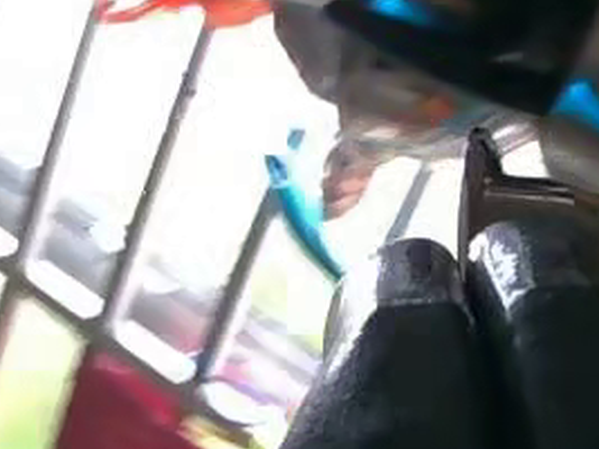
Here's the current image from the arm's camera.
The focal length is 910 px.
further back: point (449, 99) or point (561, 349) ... point (449, 99)
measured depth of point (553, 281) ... 7.2 cm
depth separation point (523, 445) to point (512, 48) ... 25.3 cm
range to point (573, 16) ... 30.2 cm
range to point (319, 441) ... 6.2 cm
